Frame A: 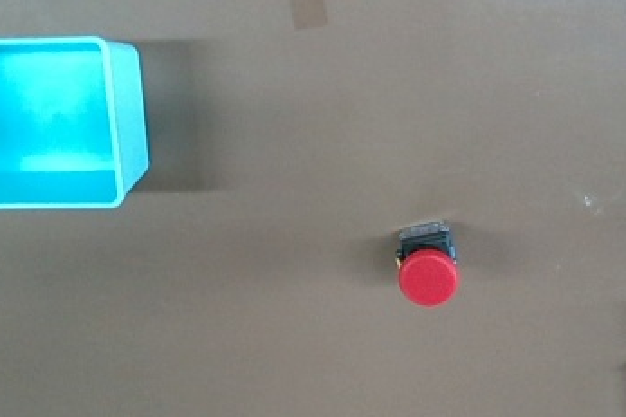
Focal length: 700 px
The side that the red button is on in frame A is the right.
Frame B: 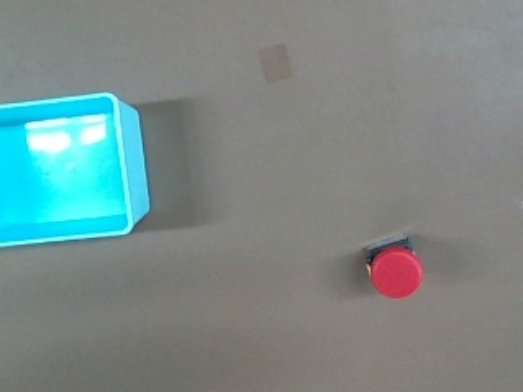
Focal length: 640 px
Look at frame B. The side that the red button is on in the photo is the right.
